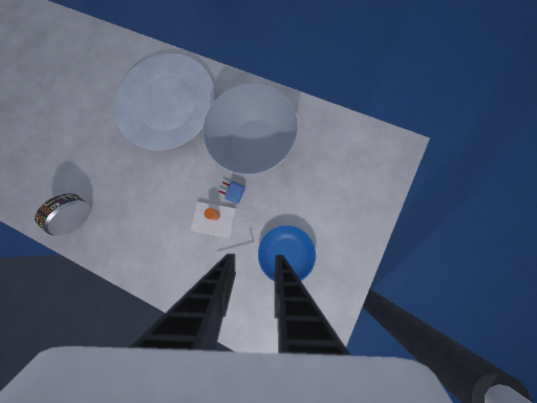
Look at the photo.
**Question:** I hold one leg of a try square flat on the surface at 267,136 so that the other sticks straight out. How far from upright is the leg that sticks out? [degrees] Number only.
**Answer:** 0

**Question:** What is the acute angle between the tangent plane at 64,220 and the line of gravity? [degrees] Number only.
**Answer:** 0

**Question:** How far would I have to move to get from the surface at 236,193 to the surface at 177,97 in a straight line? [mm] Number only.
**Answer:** 266

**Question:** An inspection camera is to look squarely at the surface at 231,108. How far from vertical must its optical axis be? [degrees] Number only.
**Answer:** 62

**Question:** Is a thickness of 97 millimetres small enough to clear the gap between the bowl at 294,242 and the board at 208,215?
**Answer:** no

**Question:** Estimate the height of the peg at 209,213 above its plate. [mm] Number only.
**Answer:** 33

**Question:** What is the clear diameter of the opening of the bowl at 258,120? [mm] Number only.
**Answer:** 171

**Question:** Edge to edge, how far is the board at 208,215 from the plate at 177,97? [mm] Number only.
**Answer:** 125

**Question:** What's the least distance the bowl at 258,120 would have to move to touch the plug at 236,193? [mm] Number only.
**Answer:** 27

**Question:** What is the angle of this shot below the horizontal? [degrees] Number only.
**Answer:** 79

